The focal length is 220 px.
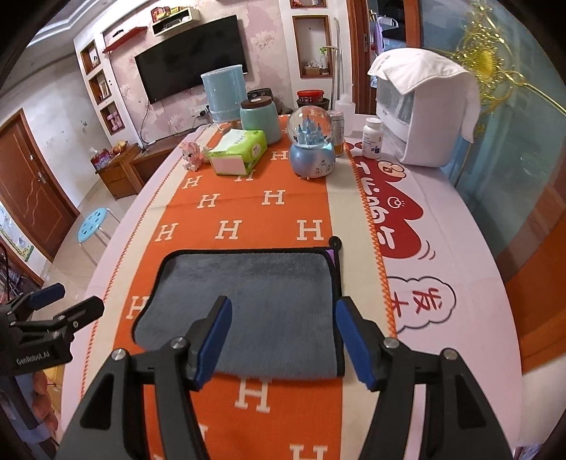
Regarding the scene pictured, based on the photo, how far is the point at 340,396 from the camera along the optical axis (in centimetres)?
20.2

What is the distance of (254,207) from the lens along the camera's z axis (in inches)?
16.49

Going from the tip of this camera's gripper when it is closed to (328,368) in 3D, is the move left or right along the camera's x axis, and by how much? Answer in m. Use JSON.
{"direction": "right", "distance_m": 0.047}

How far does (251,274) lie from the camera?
0.312 m

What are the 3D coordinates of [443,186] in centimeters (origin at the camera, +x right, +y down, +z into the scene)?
(38.2, -13.7, 40.6)

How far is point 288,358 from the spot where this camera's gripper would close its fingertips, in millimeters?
131

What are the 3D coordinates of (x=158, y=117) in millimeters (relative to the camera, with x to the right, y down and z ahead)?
(-1373, -1369, 1769)

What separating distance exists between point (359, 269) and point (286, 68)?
76.74 inches

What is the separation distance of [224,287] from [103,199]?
3.049m

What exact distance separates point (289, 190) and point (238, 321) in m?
0.282

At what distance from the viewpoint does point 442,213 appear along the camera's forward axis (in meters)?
0.355

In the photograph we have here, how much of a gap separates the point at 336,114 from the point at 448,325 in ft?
1.545

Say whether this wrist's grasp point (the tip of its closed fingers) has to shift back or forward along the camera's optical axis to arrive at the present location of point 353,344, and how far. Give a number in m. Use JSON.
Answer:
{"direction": "back", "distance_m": 0.037}

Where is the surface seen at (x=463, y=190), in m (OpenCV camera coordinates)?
(0.488, -0.143, 0.429)

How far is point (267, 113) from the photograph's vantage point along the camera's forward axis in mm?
503

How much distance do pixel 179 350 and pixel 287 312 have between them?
204 mm

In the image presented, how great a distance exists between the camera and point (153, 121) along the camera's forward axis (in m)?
1.795

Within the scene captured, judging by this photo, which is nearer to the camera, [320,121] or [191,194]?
[320,121]

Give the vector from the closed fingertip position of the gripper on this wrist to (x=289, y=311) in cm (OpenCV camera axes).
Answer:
(0.5, 5.1, 13.7)

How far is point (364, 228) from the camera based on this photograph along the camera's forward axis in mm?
352

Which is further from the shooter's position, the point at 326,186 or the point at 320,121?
the point at 326,186

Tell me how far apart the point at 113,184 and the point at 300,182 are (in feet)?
8.267

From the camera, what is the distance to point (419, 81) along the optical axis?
26.1 centimetres

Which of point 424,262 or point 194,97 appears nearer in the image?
point 424,262

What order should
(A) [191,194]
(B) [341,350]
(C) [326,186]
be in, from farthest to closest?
1. (A) [191,194]
2. (C) [326,186]
3. (B) [341,350]

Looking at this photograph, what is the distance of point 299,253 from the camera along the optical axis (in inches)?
12.65

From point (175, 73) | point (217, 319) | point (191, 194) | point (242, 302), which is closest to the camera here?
point (217, 319)
